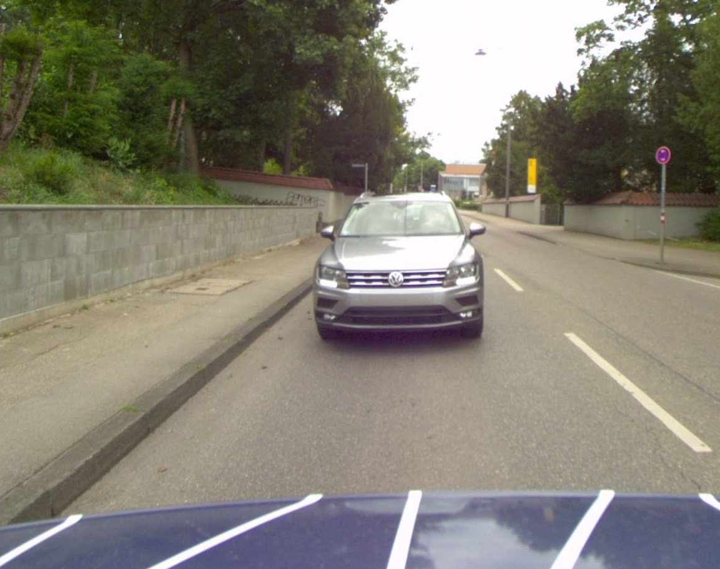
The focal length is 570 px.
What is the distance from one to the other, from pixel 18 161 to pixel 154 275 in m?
3.81

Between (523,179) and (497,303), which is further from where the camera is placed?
(523,179)

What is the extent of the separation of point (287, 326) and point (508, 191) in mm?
46003

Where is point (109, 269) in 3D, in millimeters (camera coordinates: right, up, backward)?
(-3115, 240, -7607)

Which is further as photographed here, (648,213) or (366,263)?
(648,213)

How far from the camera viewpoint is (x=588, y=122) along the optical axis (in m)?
23.2

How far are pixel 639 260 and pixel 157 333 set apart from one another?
1405 centimetres

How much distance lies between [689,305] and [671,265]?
637cm

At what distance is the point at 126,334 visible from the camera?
674 cm

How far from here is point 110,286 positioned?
25.2 feet

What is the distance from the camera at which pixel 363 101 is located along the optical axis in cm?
2489

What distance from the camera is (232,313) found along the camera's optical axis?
7.93 metres

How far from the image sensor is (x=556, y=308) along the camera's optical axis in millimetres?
8253

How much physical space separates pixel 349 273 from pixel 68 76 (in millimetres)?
8378

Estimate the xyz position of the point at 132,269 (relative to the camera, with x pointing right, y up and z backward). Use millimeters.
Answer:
(-3062, 256, -8214)

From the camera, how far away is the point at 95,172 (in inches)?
488

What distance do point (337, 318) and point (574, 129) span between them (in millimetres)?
22223

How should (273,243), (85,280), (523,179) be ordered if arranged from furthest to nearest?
(523,179), (273,243), (85,280)

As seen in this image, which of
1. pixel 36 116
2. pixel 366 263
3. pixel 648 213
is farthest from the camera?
pixel 648 213

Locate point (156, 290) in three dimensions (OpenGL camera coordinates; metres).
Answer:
(-2.98, -0.03, -8.97)

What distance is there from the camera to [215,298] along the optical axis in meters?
8.96

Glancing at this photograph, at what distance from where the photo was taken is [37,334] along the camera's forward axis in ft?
20.8

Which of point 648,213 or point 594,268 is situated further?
point 648,213
